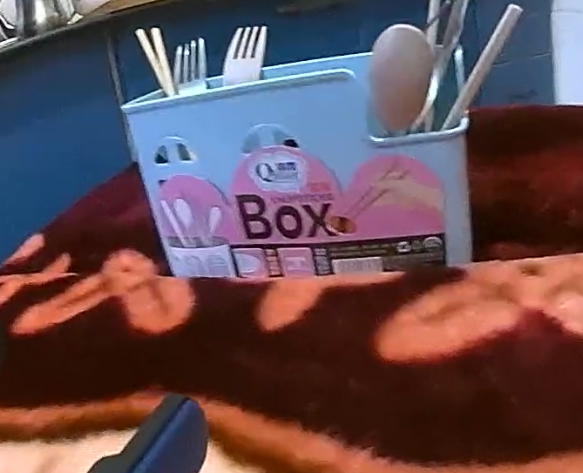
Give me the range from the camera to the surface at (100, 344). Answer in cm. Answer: Roughly 27.1 centimeters.
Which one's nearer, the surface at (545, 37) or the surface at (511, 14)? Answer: The surface at (511, 14).
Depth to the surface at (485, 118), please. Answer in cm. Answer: Roughly 50.0 centimeters.
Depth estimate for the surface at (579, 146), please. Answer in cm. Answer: Roughly 37.3 centimeters.
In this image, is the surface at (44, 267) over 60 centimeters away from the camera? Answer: No.
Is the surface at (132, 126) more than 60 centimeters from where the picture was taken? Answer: No.
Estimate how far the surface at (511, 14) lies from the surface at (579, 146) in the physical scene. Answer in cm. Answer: Roughly 19.2 centimeters.
